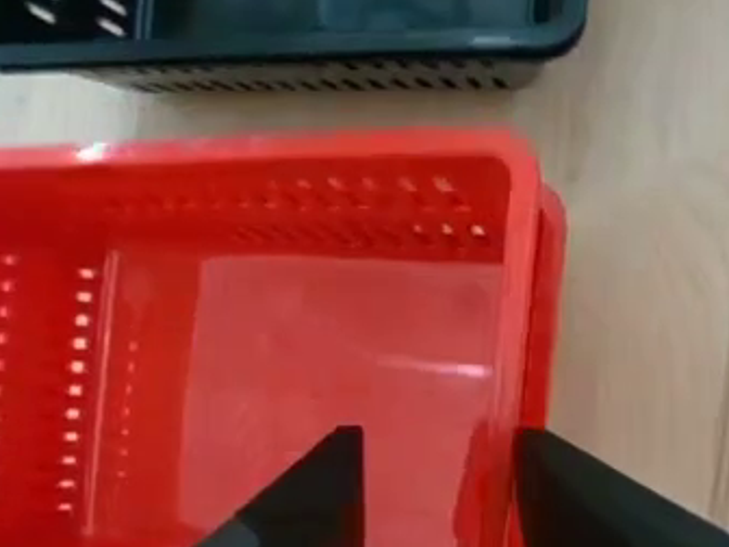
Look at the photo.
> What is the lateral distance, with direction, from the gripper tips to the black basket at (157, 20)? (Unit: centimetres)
8.2 left
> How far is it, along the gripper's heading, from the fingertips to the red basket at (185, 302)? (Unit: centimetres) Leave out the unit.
10.7
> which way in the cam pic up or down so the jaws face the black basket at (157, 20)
up
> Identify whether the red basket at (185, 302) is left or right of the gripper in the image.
left
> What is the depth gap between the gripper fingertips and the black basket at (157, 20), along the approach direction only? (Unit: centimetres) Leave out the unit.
15.3
